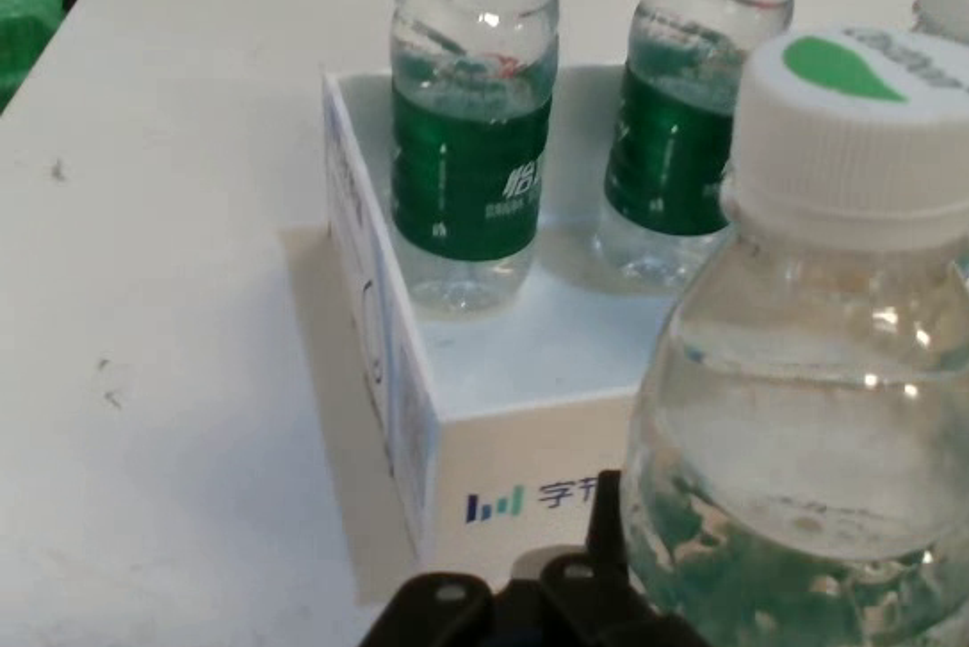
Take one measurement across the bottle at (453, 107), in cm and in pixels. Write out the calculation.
Actual span ≈ 5.5 cm
Opposite edges: (394, 106), (549, 111)
Apparent span = √((549 − 394)² + (111 − 106)²) = 155 px
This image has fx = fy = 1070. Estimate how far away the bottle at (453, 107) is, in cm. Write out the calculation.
Depth = focal length × actual span / apparent span = 1070 × 5.5 / 155 = 38.0 cm
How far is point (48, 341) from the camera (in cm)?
41.2
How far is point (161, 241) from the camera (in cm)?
46.3
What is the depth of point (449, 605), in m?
0.129
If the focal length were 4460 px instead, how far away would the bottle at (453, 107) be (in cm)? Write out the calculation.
Depth = focal length × actual span / apparent span = 4460 × 5.5 / 155 = 158.3 cm
